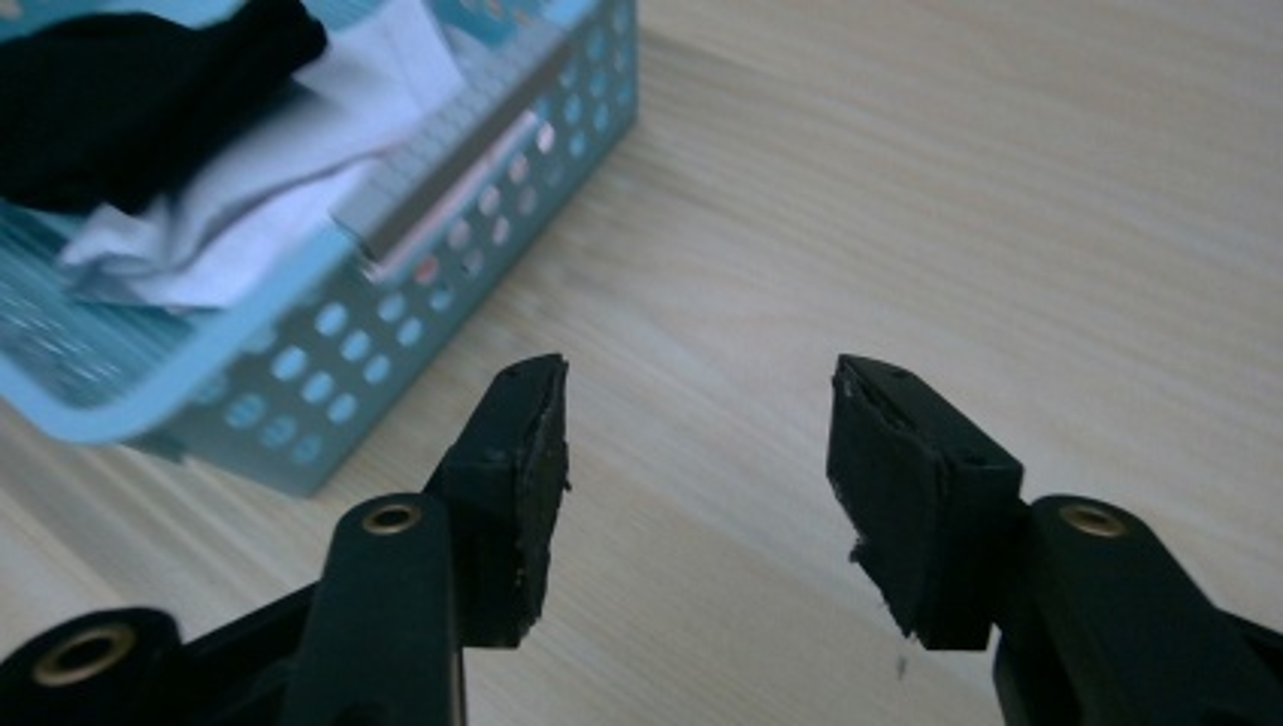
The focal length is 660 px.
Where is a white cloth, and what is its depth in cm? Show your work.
Location: (186, 255)
Opposite edges: (103, 301), (446, 48)
Apparent span = sqrt((446 - 103)^2 + (301 - 48)^2) = 426 px
Physical span ≈ 15.3 cm
Distance from the camera = focal length * physical span / apparent span = 660 * 15.3 / 426 = 23.7 cm
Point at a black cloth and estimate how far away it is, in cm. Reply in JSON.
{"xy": [131, 89], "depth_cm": 24.4}
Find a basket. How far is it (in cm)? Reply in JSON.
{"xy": [252, 385], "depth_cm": 15.7}
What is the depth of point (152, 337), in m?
0.231
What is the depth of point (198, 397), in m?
0.132
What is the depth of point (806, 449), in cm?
20.4
